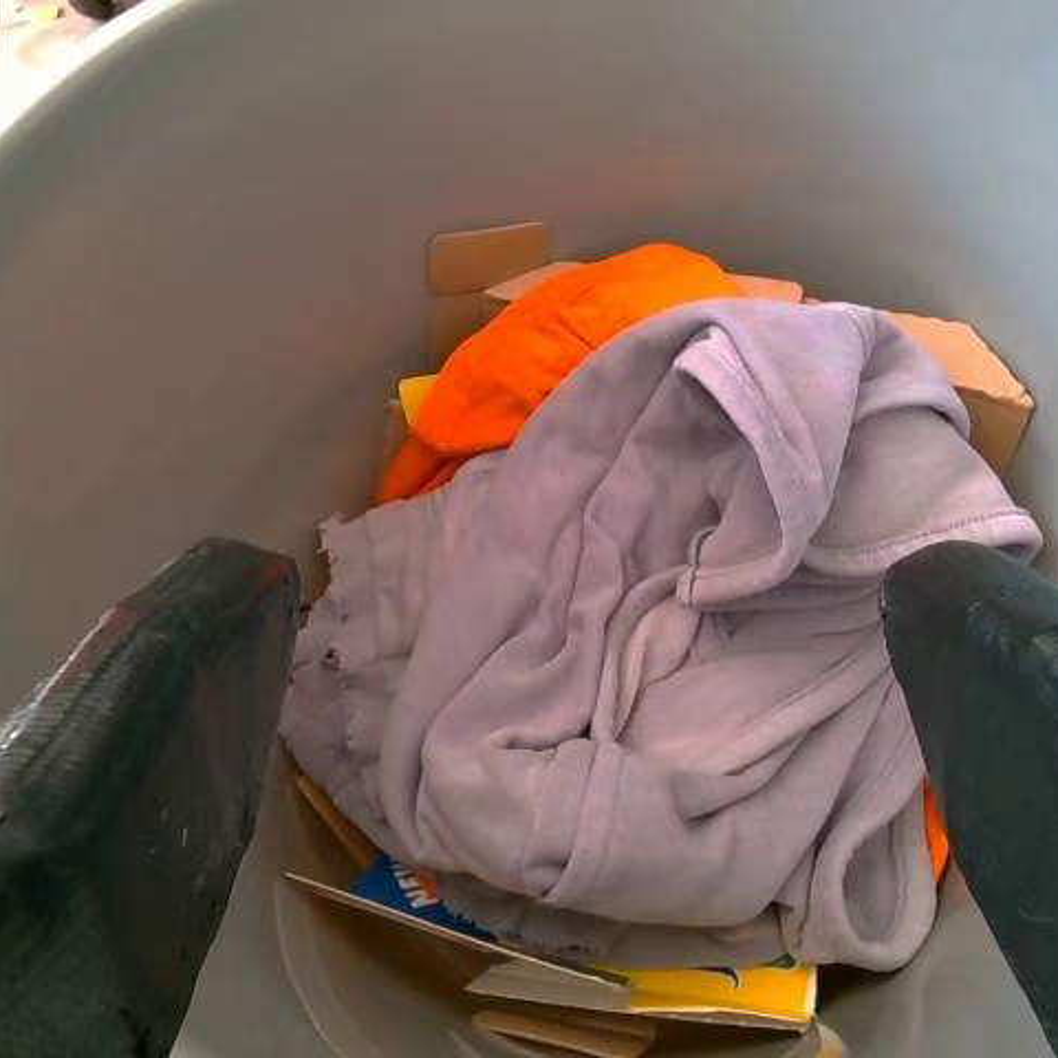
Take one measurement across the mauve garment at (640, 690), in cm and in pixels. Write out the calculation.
Real size ≈ 19.7 cm
Endpoints: (564, 952), (753, 303)
Size in pixels = √((753 − 564)² + (952 − 303)²) = 676 px
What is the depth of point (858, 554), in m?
0.269
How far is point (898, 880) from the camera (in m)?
0.272
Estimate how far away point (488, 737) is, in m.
0.260
